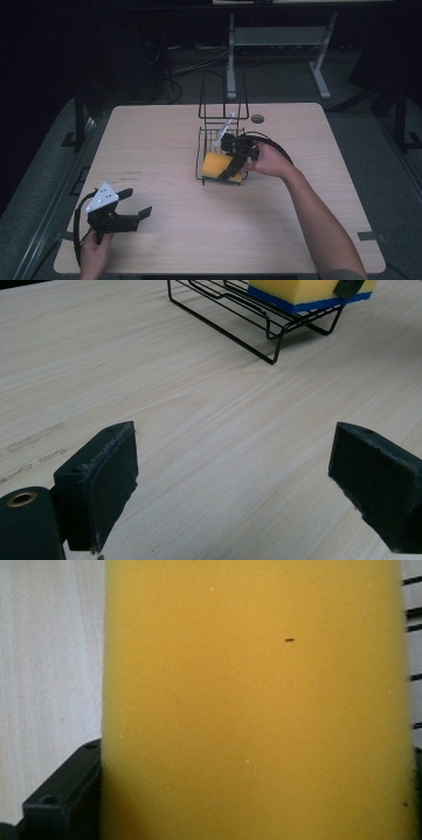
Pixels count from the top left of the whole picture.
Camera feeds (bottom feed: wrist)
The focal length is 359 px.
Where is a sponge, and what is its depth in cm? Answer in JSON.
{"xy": [257, 738], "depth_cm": 7.8}
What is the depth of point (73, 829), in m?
0.068
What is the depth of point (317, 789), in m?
0.077
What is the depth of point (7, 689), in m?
0.182
